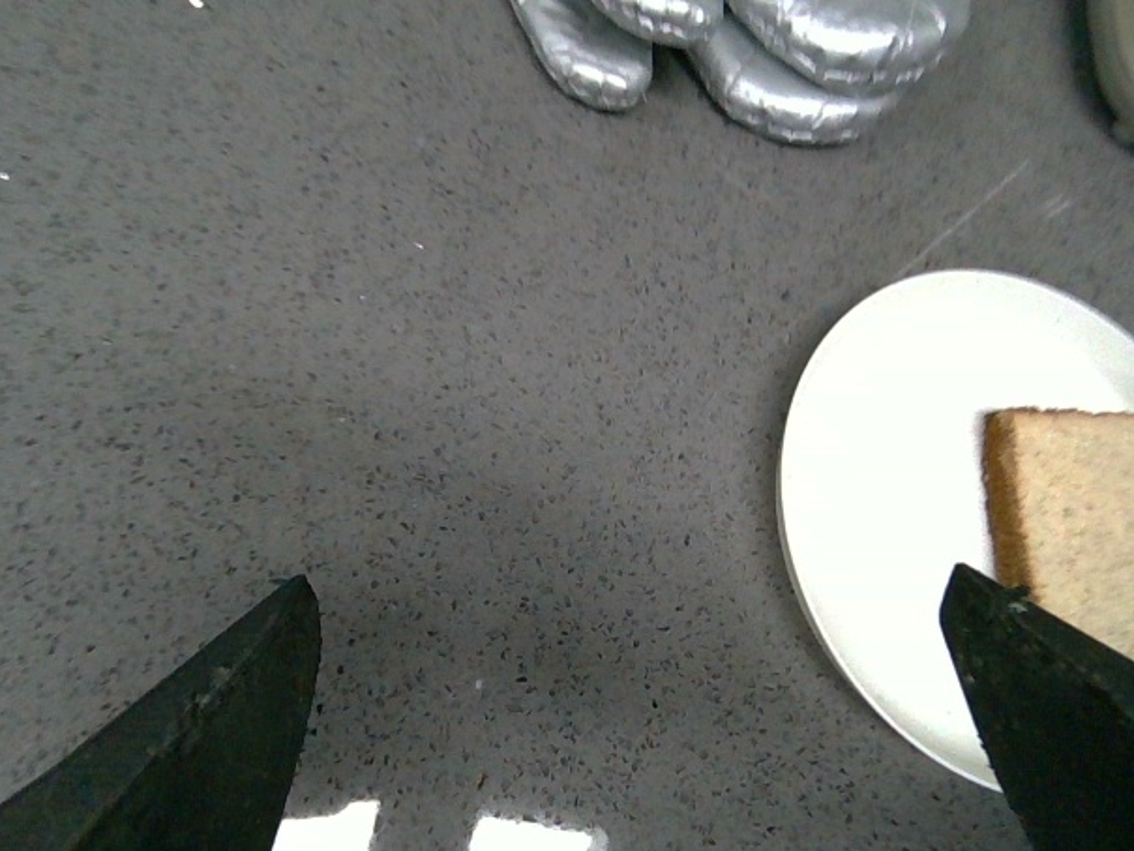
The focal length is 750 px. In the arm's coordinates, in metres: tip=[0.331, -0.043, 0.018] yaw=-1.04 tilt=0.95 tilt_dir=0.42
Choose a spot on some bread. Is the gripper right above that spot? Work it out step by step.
Bread: pixel (1067, 473)
Where the gripper would land: (506, 700)
Gap right in the image ≈ 0.199 m
Gap up in the image ≈ 0.083 m
Image right, in the arm's axes = (cos(yaw), sin(yaw)) = (cos(-1.04), sin(-1.04)) = (0.506, -0.862)
Image up, in the arm's axes = (-sin(yaw), cos(yaw)) = (0.862, 0.506)
Move = gap right · image right + gap up · image up = 0.199 · (0.506, -0.862) + 0.083 · (0.862, 0.506) = (0.172, -0.130) m
New position = tip + move = (0.331, -0.043) + (0.172, -0.130) = (0.503, -0.173) m
Distance to move = √(0.172² + (-0.130)²) = 0.216 m
Lined up (within 0.02 m)? 0.216 ≥ 0.02, so no
